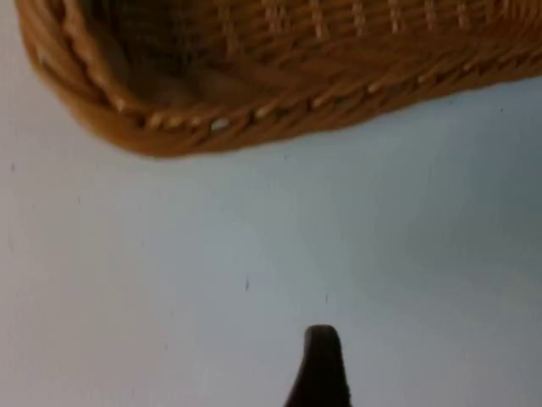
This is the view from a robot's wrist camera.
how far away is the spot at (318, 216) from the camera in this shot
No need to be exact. About 0.26 meters
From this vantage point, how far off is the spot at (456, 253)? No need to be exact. About 0.31 meters
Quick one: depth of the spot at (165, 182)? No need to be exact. About 0.22 meters
